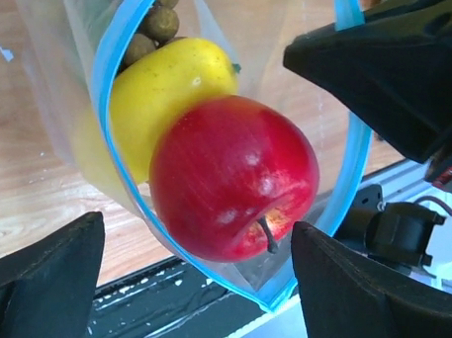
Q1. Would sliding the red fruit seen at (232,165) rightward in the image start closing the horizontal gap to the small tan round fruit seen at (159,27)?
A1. No.

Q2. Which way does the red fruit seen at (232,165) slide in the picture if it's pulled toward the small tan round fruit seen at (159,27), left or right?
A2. Left.

